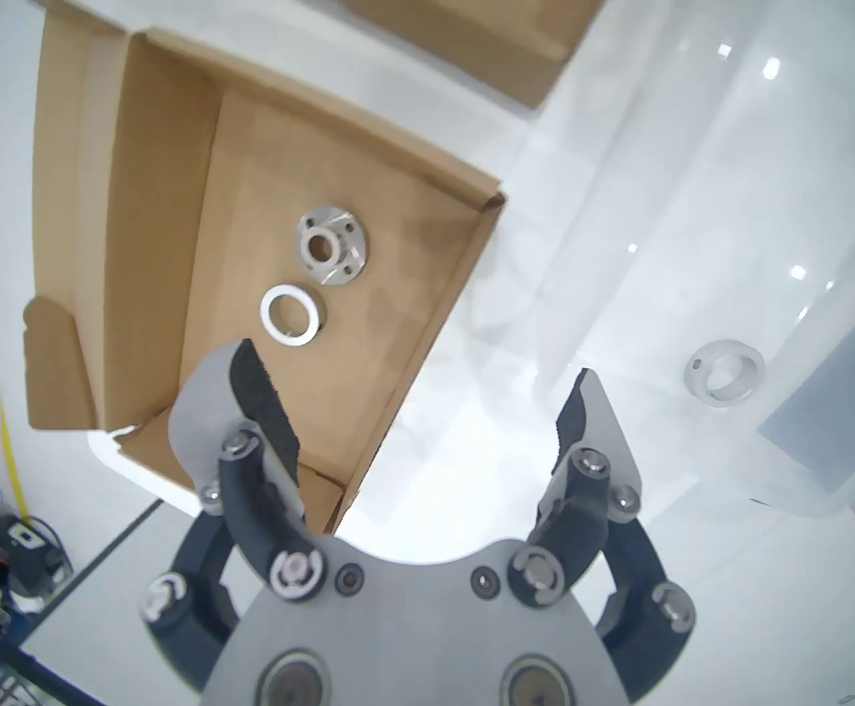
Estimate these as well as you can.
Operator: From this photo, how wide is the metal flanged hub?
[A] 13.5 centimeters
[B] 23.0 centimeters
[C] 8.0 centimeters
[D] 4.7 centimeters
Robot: [D] 4.7 centimeters
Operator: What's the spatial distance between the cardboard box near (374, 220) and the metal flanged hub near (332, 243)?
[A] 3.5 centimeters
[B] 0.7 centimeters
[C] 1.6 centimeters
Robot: [A] 3.5 centimeters
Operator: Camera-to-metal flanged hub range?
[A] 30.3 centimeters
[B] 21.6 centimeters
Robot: [B] 21.6 centimeters
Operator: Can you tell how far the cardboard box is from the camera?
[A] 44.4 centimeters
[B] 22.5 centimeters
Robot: [B] 22.5 centimeters
